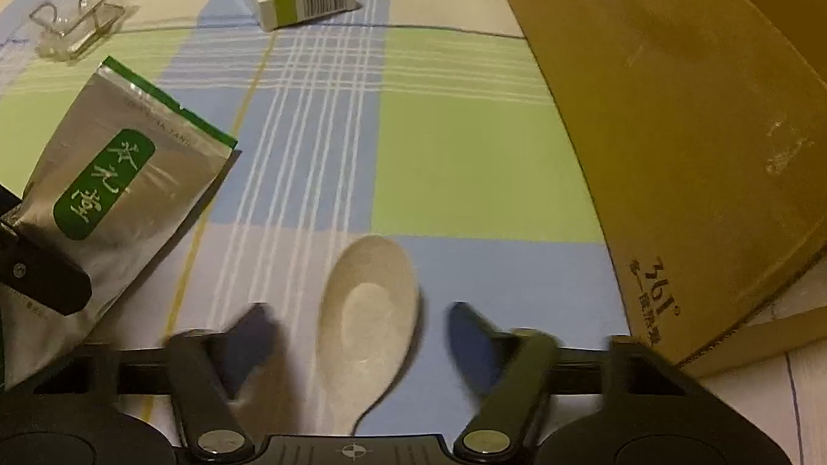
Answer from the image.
Which way should the wrist camera pan, left or right, to bring the brown cardboard box seen at (703, 120) to the middle of the image?
Right.

In normalised coordinates running from -1 at the left edge to +1 at the right edge, is the brown cardboard box seen at (703, 120)'s horizontal coordinate positive or negative?
Positive.

